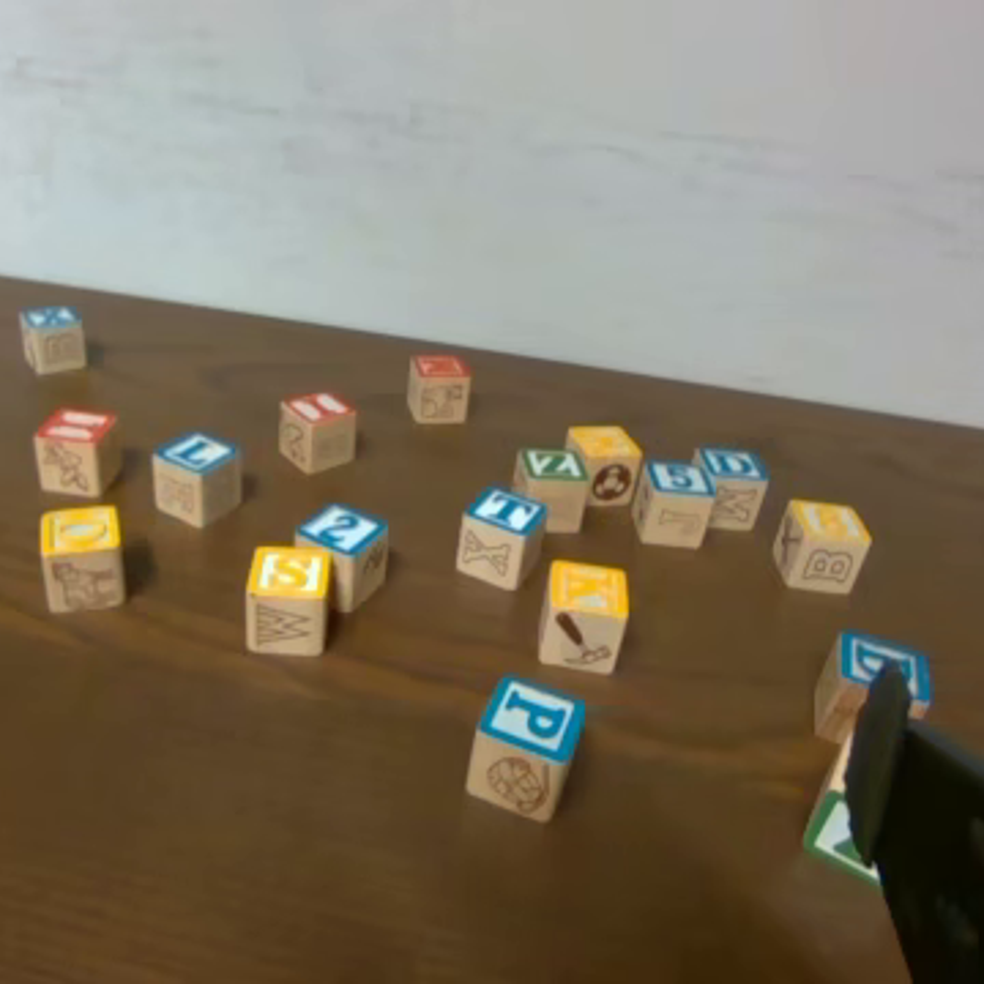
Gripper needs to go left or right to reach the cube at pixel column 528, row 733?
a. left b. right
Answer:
b. right
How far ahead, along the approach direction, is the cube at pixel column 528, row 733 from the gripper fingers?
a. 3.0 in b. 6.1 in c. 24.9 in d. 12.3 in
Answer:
b. 6.1 in
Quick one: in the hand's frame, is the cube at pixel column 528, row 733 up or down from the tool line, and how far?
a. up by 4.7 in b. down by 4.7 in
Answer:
b. down by 4.7 in
